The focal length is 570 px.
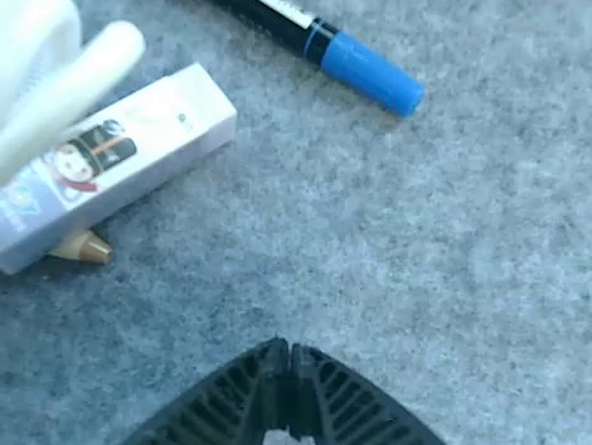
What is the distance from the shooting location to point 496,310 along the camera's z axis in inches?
5.48

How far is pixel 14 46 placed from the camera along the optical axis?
0.309 feet

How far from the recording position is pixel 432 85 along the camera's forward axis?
149mm

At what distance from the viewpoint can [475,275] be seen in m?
0.141

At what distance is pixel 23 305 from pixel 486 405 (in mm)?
113

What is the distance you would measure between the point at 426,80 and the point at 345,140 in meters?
0.027

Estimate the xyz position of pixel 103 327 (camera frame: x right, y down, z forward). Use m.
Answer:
(-0.045, 0.025, 0.137)

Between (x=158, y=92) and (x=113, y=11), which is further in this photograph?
(x=113, y=11)

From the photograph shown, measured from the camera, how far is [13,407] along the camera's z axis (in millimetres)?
133

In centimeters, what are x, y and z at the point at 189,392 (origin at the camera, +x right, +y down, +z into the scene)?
(-2.0, 3.2, 10.6)

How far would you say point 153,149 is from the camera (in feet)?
0.415

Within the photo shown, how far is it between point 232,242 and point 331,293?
0.090ft

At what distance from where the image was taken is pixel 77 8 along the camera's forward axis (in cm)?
15.1

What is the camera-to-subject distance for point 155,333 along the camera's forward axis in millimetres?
137

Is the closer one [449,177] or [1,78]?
[1,78]

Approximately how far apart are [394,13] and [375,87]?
26 mm

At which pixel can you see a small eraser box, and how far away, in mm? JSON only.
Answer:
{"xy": [101, 164], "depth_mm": 123}

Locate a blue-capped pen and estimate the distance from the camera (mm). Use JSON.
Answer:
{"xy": [290, 22], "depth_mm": 141}

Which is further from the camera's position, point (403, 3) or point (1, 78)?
point (403, 3)
